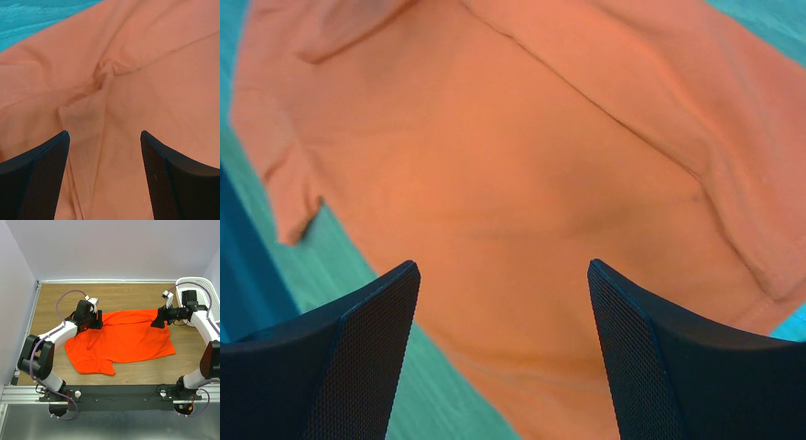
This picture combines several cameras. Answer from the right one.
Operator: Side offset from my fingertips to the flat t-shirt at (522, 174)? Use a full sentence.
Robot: I need to move sideways to line up with the flat t-shirt at (522, 174), and the move is 1.2 centimetres right.
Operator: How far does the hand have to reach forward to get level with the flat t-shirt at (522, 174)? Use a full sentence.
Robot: Projected onto the approach axis, the distance from the fingertips to the flat t-shirt at (522, 174) comes to 13.9 centimetres.
